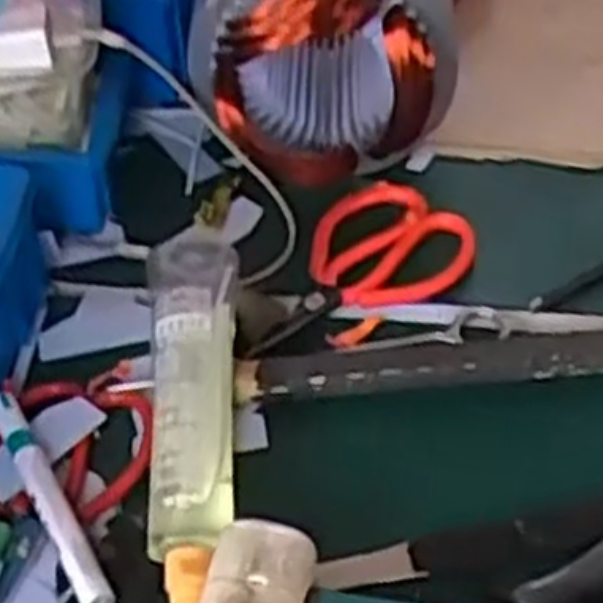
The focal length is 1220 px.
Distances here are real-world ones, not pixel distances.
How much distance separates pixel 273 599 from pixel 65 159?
0.310 meters

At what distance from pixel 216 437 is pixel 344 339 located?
119mm

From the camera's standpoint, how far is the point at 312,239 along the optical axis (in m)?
0.719

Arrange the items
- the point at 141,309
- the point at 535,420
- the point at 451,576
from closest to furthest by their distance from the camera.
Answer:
the point at 451,576 → the point at 535,420 → the point at 141,309

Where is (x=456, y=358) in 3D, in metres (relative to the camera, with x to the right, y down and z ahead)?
(0.083, 0.031, 0.653)

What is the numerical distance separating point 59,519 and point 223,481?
8.0 centimetres

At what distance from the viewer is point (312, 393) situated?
64.8cm

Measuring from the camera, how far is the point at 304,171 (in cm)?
75.5

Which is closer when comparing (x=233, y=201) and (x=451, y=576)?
(x=451, y=576)

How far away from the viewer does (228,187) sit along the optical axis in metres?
0.773

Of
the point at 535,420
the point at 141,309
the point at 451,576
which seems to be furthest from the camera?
the point at 141,309

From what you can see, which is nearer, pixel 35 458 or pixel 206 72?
pixel 35 458

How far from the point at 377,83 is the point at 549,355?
191 mm

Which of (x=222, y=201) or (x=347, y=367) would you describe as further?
(x=222, y=201)

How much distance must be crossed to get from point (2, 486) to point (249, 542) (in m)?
0.151

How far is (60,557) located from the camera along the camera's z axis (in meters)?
0.581

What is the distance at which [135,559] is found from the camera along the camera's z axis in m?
0.588

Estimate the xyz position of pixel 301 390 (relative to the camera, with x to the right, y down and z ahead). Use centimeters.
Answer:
(0.0, 4.7, 64.7)

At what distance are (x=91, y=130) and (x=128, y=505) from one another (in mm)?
233

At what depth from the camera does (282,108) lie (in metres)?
0.741

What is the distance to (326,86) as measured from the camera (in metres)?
0.724

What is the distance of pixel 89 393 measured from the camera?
67.0 cm

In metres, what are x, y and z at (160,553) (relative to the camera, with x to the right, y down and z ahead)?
(-0.067, 0.120, 0.582)
